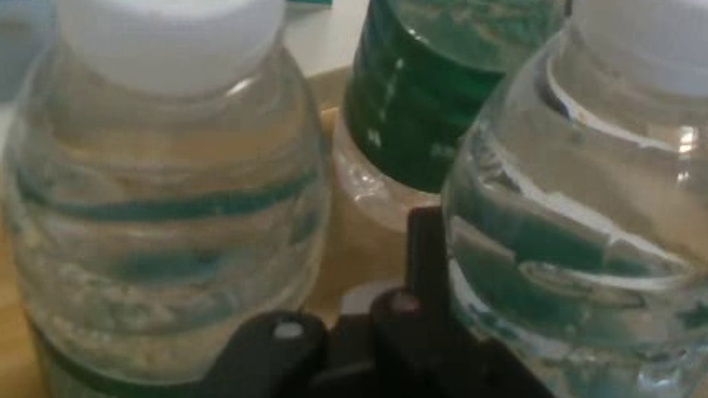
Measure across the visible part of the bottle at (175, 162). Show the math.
Physical size ≈ 5.4 cm
Endpoints: (3, 193), (321, 137)
Apparent size = √((321 - 3)² + (193 - 137)²) = 323 px
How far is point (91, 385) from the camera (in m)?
0.20
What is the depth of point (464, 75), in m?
0.26
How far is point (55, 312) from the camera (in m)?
0.18
